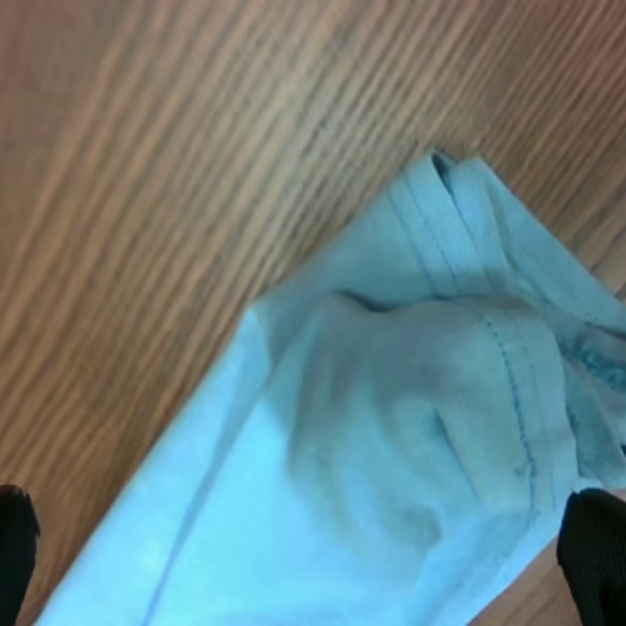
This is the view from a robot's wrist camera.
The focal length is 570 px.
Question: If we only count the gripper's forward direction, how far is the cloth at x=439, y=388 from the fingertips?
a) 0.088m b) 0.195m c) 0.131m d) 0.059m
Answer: d

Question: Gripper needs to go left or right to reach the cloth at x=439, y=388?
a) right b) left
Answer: a

